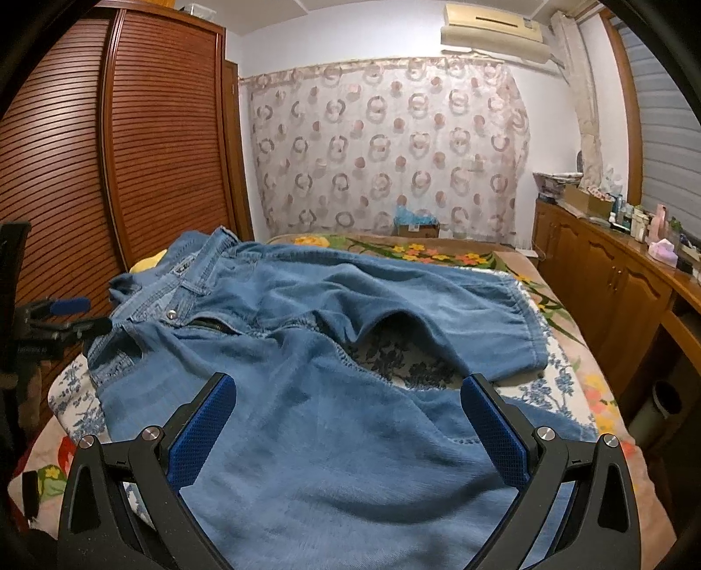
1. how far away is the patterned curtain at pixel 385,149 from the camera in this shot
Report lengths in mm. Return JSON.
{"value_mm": 1779}
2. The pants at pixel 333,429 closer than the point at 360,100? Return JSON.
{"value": true}
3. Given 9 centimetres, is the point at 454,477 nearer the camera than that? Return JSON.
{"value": false}
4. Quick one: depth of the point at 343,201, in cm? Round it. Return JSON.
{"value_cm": 204}
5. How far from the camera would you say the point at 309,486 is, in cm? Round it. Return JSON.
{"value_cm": 15}
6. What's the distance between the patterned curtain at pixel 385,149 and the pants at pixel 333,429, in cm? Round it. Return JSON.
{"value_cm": 202}
